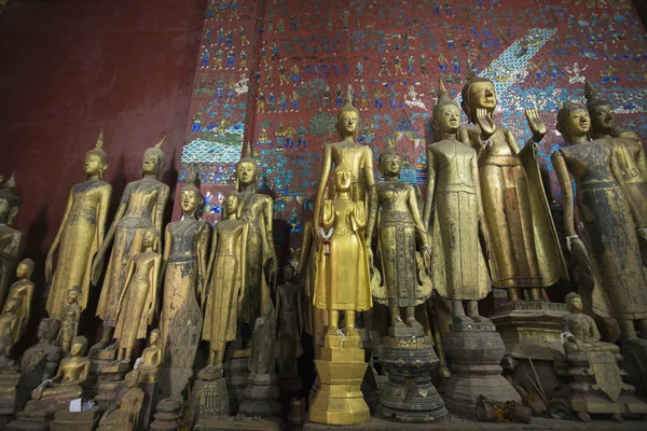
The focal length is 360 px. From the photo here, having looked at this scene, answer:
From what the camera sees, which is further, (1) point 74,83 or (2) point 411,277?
(1) point 74,83

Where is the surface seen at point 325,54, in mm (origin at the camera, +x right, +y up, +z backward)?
(29, 2879, -6434)

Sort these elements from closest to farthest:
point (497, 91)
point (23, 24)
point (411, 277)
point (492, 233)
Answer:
point (411, 277) < point (492, 233) < point (497, 91) < point (23, 24)

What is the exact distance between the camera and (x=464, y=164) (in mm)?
4047

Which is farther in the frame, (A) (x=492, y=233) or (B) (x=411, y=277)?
(A) (x=492, y=233)

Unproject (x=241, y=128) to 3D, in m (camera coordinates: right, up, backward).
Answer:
(-1.25, 1.32, -5.46)

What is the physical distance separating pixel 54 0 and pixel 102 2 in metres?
1.02

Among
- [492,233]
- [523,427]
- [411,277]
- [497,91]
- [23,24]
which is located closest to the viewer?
[523,427]

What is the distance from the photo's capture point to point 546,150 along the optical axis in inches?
217

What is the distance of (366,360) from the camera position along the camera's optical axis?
3.53 m

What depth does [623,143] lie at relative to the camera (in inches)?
168

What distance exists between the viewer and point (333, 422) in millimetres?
2650

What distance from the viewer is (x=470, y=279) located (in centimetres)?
373

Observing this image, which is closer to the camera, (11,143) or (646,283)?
(646,283)

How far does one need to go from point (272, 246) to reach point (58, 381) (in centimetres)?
260

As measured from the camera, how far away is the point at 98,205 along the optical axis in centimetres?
492

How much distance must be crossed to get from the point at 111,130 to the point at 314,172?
3.68m

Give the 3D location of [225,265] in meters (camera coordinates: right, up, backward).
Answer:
(-1.08, -0.56, -4.00)

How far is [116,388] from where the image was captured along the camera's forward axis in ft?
12.1

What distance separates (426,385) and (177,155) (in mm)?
5038

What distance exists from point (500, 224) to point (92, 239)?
5238 millimetres

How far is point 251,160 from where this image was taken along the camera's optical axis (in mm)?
4938

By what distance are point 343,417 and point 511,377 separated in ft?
6.36
